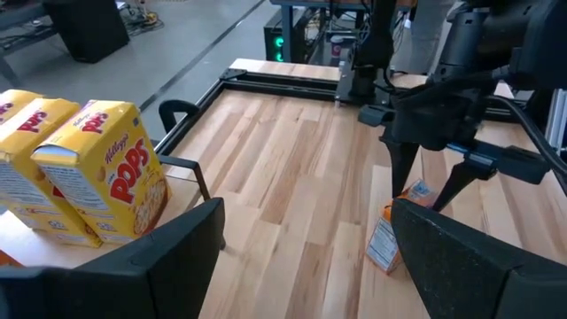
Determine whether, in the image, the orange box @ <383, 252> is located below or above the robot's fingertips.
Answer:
In the image, the orange box @ <383, 252> is below the robot's fingertips.
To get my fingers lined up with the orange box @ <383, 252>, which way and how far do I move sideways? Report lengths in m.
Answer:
Close to 0.12 m right.
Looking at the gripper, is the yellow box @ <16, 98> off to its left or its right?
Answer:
Looks like left.
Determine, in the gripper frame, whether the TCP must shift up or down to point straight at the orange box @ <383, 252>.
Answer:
Move the gripper down.
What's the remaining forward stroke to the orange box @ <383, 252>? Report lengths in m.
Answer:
Something like 0.22 m.
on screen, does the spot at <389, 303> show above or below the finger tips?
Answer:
In the picture, the spot at <389, 303> is below the finger tips.
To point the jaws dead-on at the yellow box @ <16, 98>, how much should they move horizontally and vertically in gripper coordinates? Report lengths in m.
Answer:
Move 0.25 m left and 0.02 m up.
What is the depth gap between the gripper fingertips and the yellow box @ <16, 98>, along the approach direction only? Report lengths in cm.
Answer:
About 15 cm.
